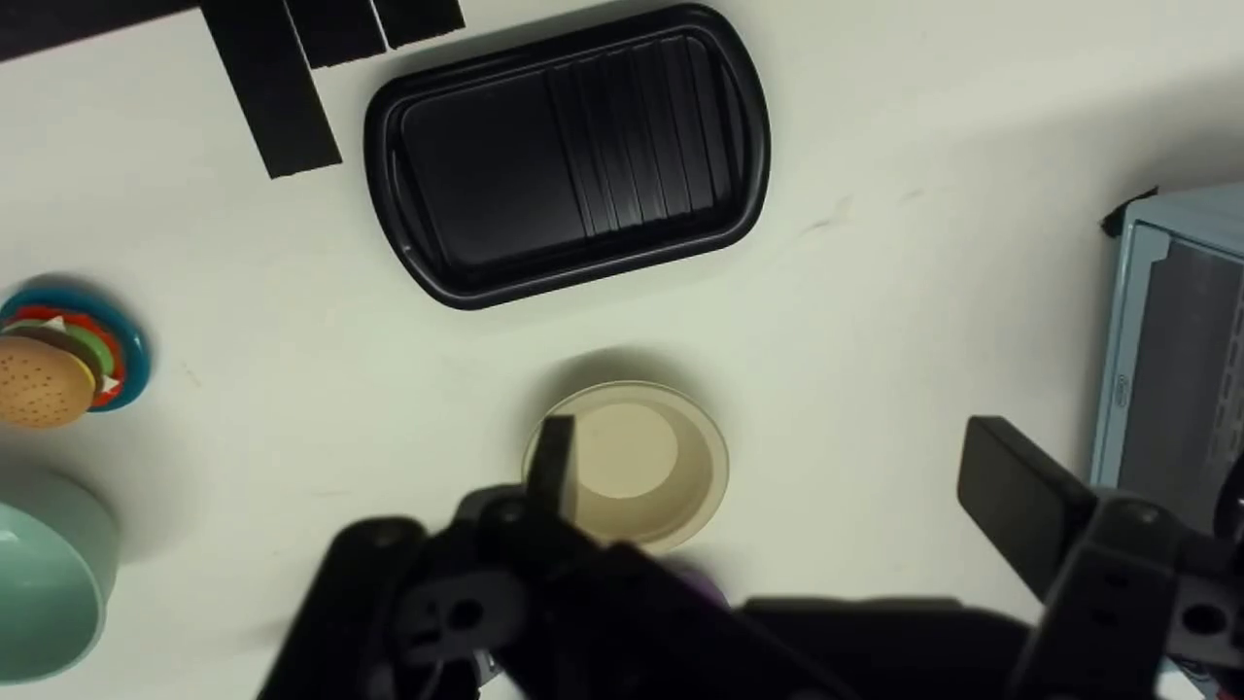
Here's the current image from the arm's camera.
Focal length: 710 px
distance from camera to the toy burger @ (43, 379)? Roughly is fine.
Estimated at 18 inches.

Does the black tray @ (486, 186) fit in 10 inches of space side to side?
Yes.

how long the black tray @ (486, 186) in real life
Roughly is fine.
10 inches end to end.

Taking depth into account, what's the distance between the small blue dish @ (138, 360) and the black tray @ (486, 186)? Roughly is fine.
Roughly 11 inches in a straight line.

